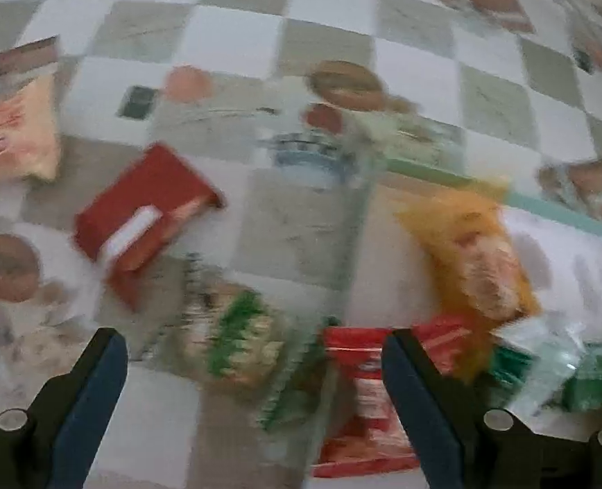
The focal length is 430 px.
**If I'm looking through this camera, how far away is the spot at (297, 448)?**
around 21 cm

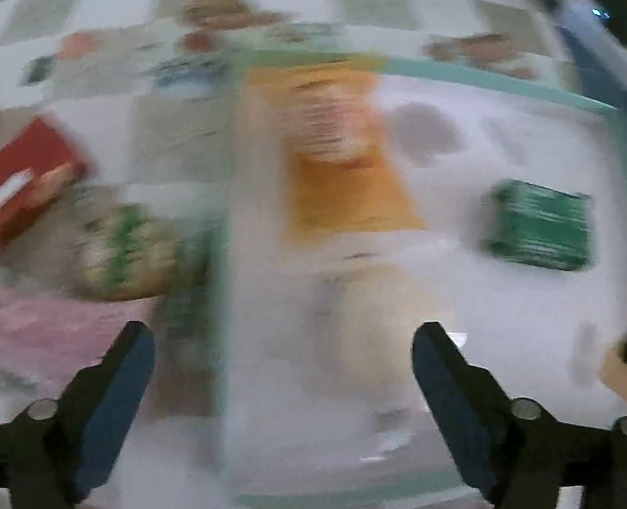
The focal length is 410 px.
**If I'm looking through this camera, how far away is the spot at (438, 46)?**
around 26 cm

